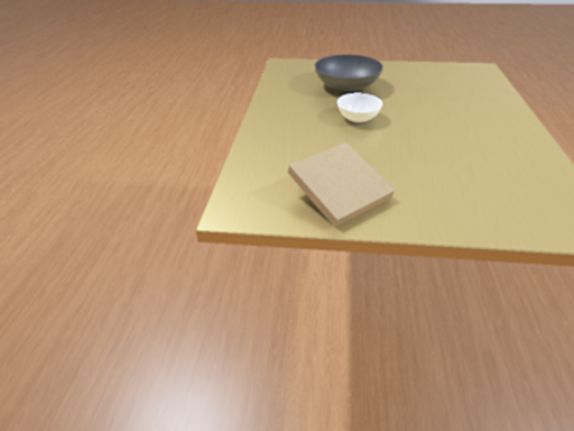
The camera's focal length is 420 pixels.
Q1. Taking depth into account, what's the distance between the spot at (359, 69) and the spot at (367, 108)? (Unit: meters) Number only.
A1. 0.250

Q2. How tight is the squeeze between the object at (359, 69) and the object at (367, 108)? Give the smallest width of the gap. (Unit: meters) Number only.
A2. 0.063

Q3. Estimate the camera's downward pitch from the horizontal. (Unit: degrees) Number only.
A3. 39

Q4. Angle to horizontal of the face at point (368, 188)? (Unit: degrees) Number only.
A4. 17

